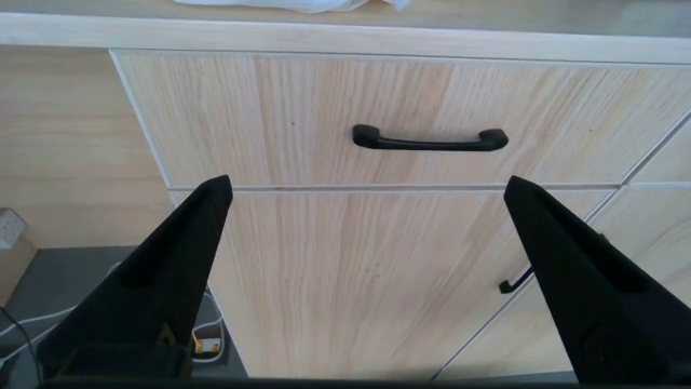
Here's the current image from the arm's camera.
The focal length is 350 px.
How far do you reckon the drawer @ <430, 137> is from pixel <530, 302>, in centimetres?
Between the drawer @ <430, 137> and pixel <530, 302>, the distance is 39.8 centimetres.
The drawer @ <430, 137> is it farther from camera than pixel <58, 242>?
No
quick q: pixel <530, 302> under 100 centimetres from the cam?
Yes
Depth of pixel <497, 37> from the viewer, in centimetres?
Looking through the camera, pixel <497, 37> is about 23.7 centimetres away.
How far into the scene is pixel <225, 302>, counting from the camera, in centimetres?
The estimated depth of pixel <225, 302> from the camera is 50.7 centimetres.
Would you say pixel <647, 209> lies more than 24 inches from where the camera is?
No
